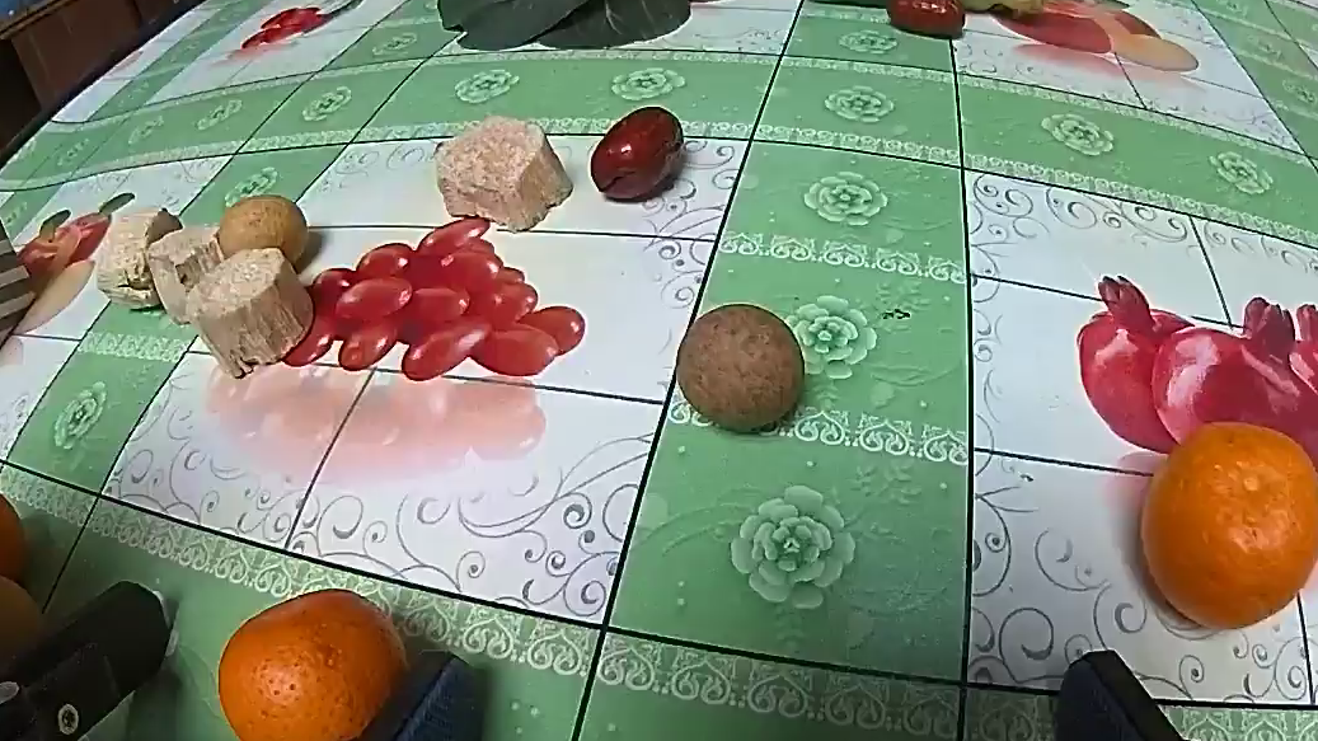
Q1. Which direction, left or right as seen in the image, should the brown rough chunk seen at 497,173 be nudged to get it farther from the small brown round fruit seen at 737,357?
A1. left

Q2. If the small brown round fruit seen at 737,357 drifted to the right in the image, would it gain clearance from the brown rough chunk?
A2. yes

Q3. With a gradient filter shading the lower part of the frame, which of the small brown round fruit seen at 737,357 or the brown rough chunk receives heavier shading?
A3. the small brown round fruit

